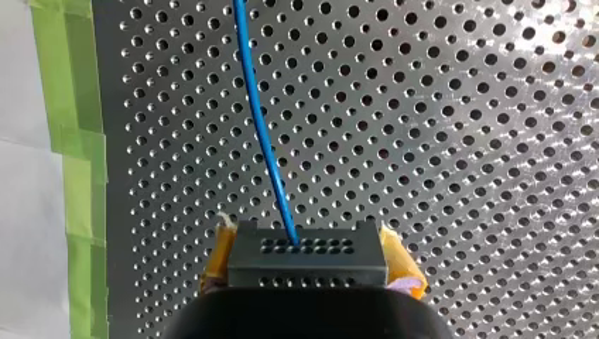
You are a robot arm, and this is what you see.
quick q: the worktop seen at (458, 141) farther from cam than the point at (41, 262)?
No.
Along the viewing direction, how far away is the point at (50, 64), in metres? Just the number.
0.343
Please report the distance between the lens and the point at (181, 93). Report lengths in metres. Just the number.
0.339
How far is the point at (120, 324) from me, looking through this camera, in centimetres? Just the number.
44.7
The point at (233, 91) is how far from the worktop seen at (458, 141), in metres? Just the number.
0.178
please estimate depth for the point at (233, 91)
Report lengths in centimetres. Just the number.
33.2
